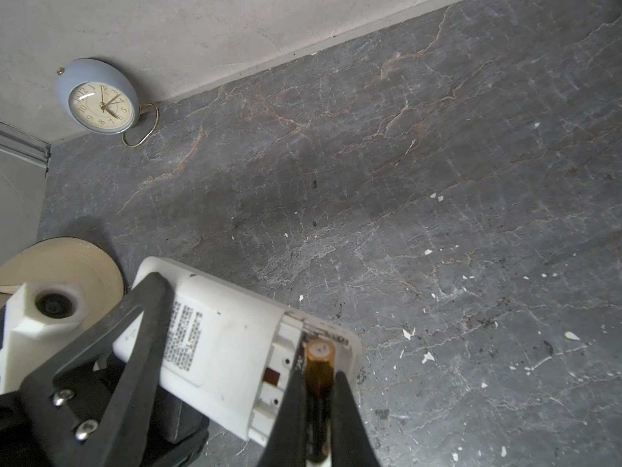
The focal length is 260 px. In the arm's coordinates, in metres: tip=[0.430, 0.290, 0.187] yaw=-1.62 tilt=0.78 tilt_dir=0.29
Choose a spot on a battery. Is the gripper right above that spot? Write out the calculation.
Battery: at (318, 364)
Going straight down, the gripper lands at: (318, 383)
Offset right in the image ≈ 0.004 m
Offset up in the image ≈ 0.008 m
Image right, in the arm's axes = (cos(yaw), sin(yaw)) = (cos(-1.62), sin(-1.62)) = (-0.049, -0.999)
Image up, in the arm's axes = (-sin(yaw), cos(yaw)) = (0.999, -0.049)
Move = offset right × image right + offset up × image up = 0.004 × (-0.049, -0.999) + 0.008 × (0.999, -0.049) = (0.008, -0.004) m
New position = tip + move = (0.430, 0.290) + (0.008, -0.004) = (0.438, 0.286) m
Length of the move = √(0.008² + (-0.004)²) = 0.009 m
Lined up (within 0.02 m)? 0.009 < 0.02, so yes
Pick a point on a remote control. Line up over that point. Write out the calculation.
Remote control: at (223, 335)
Going straight down, the gripper lands at: (318, 383)
Offset right in the image ≈ -0.049 m
Offset up in the image ≈ 0.014 m
Image right, in the arm's axes = (cos(yaw), sin(yaw)) = (cos(-1.62), sin(-1.62)) = (-0.049, -0.999)
Image up, in the arm's axes = (-sin(yaw), cos(yaw)) = (0.999, -0.049)
Move = offset right × image right + offset up × image up = -0.049 × (-0.049, -0.999) + 0.014 × (0.999, -0.049) = (0.016, 0.048) m
New position = tip + move = (0.430, 0.290) + (0.016, 0.048) = (0.446, 0.338) m
Length of the move = √(0.016² + 0.048²) = 0.051 m
Lined up to begin with (within 0.02 m)? 0.051 ≥ 0.02, so no
